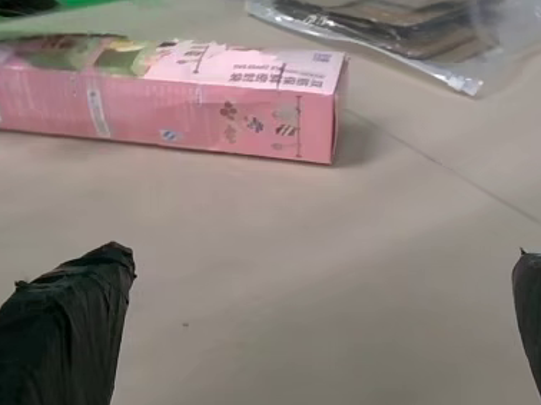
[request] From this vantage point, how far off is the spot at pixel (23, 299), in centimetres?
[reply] Approx. 7.3 cm
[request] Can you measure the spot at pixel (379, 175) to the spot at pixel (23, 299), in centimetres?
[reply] Approx. 28.4 cm
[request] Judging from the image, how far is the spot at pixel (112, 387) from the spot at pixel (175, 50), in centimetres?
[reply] Approx. 30.1 cm
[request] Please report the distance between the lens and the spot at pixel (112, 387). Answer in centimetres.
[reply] Approx. 9.0 cm
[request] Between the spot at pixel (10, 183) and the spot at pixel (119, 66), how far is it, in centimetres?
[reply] Approx. 9.7 cm
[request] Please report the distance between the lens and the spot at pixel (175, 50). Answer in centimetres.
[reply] Approx. 36.1 cm
